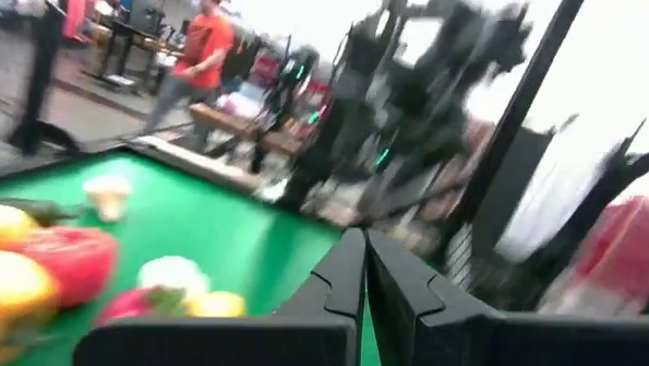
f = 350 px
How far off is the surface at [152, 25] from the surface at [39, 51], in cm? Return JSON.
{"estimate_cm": 280}

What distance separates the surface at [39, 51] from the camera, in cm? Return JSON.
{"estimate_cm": 254}

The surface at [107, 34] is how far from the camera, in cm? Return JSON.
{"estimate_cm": 484}

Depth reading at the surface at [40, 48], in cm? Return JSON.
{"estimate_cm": 253}

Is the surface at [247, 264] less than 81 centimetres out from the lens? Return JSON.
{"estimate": true}

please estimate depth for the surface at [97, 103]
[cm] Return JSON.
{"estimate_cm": 415}

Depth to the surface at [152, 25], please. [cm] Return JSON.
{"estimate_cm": 500}

